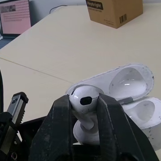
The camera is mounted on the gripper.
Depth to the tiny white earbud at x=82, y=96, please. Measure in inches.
3.7 inches

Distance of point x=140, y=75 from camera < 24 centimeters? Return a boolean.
true

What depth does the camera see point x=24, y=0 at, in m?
0.904 meters

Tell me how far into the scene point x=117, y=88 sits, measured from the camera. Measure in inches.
4.2 inches

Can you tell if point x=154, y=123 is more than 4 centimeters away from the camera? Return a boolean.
true

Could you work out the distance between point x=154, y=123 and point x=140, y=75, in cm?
2.9 centimeters

